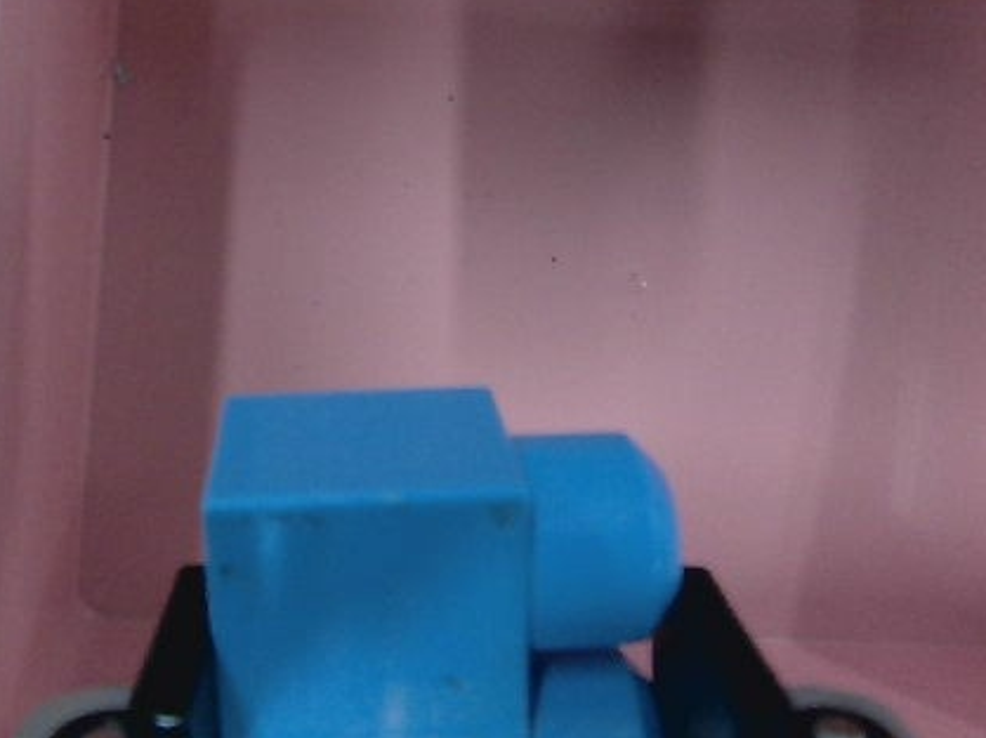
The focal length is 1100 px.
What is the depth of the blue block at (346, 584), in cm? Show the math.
True size ~ 3.7 cm
Endpoints: (208, 584), (527, 584)
Size in pixels = 527 - 208 = 319 px
Depth = focal length * true size / size in pixels = 1100 * 3.7 / 319 = 12.8 cm
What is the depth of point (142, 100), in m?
0.296
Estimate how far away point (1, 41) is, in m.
0.199
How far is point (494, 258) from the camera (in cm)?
31.4
